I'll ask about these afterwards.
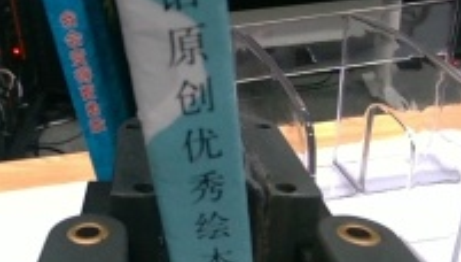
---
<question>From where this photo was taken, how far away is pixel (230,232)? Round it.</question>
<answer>Around 8 centimeters</answer>
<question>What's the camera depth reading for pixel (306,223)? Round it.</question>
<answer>Around 9 centimeters</answer>
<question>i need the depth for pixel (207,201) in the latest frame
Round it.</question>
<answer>Around 7 centimeters</answer>
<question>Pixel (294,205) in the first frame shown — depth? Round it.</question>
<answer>Around 8 centimeters</answer>
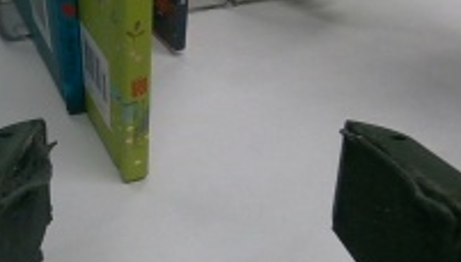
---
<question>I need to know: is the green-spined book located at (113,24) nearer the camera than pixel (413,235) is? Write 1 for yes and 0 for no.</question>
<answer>0</answer>
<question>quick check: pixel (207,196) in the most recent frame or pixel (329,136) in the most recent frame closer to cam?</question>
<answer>Pixel (207,196) in the most recent frame</answer>
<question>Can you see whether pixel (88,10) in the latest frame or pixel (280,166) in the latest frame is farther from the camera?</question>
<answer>Pixel (280,166) in the latest frame</answer>
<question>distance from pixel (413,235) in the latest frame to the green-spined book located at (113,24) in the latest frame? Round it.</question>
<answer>Around 14 centimeters</answer>
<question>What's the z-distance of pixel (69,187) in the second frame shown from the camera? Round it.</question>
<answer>Around 23 centimeters</answer>
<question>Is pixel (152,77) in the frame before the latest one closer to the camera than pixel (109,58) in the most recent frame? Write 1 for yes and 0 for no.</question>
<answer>1</answer>
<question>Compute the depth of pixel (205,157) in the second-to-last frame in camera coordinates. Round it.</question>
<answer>Around 7 centimeters</answer>
